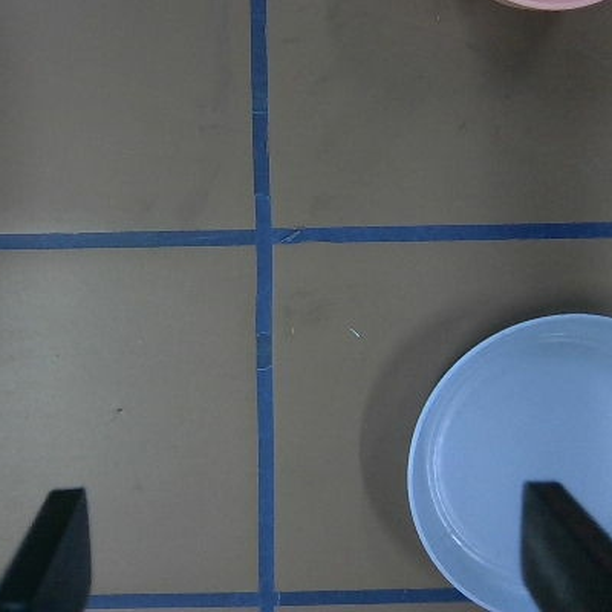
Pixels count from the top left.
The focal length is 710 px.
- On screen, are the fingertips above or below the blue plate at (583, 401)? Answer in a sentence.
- The fingertips appear below the blue plate at (583, 401) in the shot.
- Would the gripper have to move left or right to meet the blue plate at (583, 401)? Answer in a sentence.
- From the hand's current position, the blue plate at (583, 401) is to the right.
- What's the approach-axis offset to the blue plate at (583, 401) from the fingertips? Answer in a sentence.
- Ignoring sideways offset, the blue plate at (583, 401) is ahead of the fingertips along the tool axis by 29.0 cm.
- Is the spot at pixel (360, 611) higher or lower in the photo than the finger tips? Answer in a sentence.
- The spot at pixel (360, 611) is lower in the photo.
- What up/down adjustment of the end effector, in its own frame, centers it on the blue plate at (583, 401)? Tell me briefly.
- It's 7.2 cm down.
